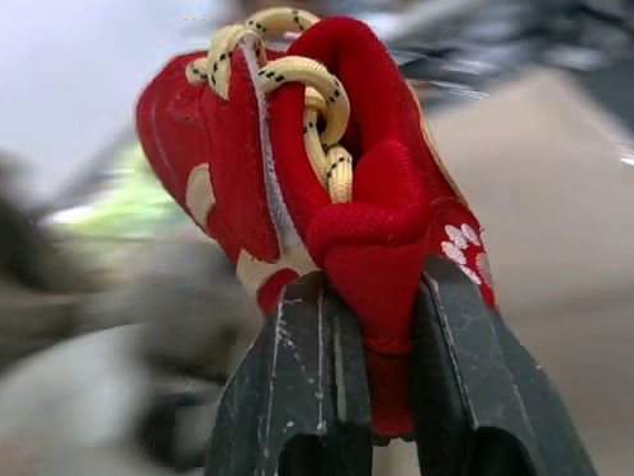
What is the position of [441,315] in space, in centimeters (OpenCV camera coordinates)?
(1.7, 1.1, 6.8)

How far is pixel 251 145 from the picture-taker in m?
0.089

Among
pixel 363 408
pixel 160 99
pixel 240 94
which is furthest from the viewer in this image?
pixel 160 99

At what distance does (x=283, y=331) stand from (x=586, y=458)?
0.039m

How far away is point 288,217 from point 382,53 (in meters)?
0.036

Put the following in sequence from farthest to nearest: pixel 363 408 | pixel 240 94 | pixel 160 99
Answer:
1. pixel 160 99
2. pixel 240 94
3. pixel 363 408

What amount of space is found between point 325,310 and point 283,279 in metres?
0.028

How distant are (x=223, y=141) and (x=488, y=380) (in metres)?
0.063

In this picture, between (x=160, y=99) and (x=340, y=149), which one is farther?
(x=160, y=99)

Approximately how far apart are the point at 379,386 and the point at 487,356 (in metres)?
0.020

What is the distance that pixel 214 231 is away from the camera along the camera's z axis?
0.131 meters

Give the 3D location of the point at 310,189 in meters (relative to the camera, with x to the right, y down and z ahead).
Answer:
(-0.001, -0.008, 0.081)

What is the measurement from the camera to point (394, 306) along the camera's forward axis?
7.2 cm

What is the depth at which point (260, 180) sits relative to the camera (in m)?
0.091

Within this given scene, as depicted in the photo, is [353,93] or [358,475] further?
[353,93]

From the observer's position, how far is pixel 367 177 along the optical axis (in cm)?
8.3

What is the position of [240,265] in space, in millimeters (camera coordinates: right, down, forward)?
(-17, 6, 111)

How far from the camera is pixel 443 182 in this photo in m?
0.101

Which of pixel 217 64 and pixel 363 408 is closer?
pixel 363 408

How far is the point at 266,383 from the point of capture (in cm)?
6.2

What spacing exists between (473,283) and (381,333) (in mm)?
16

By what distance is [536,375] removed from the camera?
0.205 ft

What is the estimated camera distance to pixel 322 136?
9.1cm
